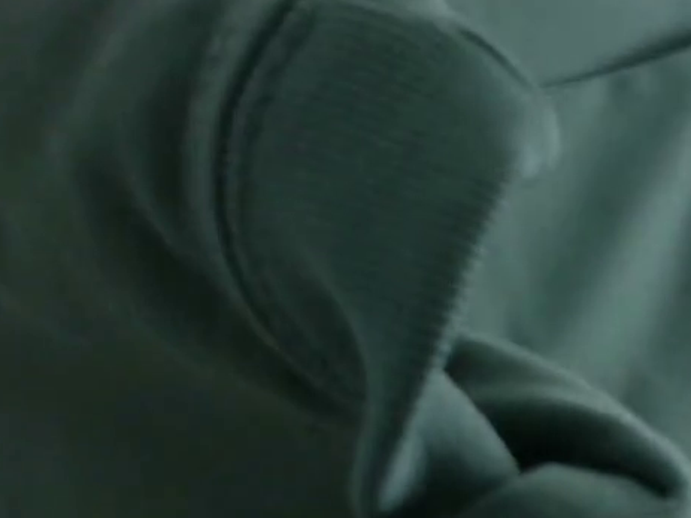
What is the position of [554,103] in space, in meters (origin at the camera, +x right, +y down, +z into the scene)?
(0.066, -0.050, 0.427)

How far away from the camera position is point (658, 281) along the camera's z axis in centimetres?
42.6

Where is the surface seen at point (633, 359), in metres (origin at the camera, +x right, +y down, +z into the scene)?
(0.090, 0.031, 0.416)

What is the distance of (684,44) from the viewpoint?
1.516ft

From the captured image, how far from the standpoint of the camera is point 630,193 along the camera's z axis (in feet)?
1.399

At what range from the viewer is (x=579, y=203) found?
42.0 cm

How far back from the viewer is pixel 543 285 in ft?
1.329

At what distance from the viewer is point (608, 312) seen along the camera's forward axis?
412mm

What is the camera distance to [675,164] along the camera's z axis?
17.11 inches

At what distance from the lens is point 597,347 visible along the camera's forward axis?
40.6 centimetres

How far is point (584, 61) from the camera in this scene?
0.440m
